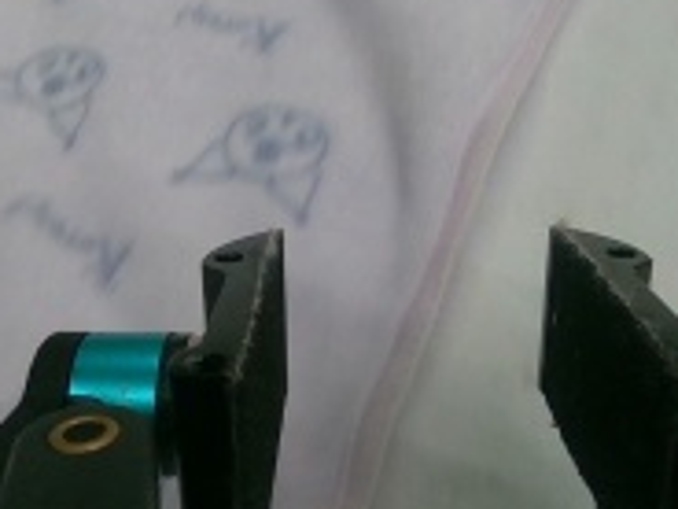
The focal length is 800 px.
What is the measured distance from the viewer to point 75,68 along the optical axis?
0.571 ft

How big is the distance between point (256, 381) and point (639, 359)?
38mm

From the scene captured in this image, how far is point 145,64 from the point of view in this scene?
172 millimetres

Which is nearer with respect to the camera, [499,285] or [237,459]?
[237,459]

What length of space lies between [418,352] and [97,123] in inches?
3.27

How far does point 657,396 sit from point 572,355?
19 mm

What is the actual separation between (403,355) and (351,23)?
0.080 metres

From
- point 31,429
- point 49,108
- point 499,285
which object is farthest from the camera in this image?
point 49,108

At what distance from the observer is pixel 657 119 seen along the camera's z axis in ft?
0.493

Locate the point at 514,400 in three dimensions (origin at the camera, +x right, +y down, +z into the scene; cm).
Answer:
(2.7, 2.2, 12.2)

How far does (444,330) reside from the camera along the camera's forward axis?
0.426 feet

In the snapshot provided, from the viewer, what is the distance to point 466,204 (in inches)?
5.65

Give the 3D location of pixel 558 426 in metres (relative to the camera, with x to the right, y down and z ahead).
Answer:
(0.032, 0.025, 0.118)

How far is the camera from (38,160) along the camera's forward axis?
0.524ft

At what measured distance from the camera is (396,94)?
0.160 m

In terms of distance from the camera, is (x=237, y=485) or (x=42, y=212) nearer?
(x=237, y=485)

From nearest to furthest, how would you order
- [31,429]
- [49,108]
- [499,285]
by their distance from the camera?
[31,429]
[499,285]
[49,108]

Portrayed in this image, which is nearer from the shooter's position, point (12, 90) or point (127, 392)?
point (127, 392)

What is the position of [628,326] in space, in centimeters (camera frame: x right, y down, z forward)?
(2.9, 0.7, 8.0)

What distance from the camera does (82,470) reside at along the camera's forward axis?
0.064 m

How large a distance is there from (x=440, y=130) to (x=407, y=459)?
0.214 feet

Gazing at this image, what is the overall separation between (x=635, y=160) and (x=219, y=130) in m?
0.079

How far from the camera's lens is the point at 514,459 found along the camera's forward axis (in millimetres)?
117
